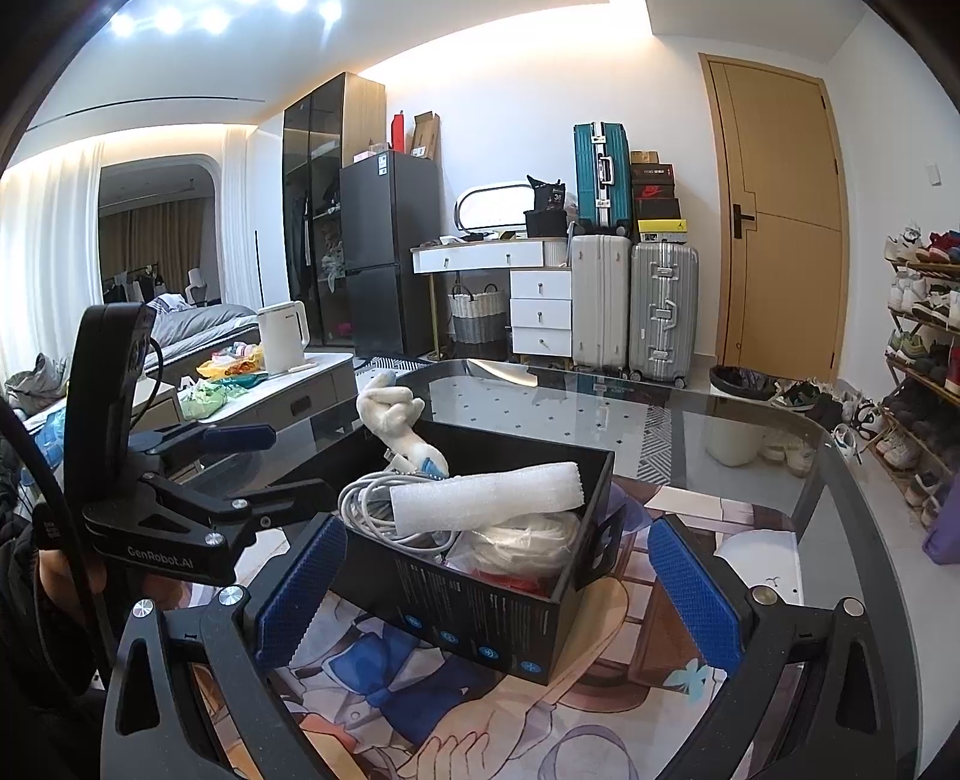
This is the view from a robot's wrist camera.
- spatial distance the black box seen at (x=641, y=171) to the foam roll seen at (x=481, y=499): 206.2 cm
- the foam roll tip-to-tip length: 9.0 cm
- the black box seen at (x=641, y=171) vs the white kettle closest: the white kettle
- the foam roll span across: 2.4 cm
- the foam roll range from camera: 16.4 cm
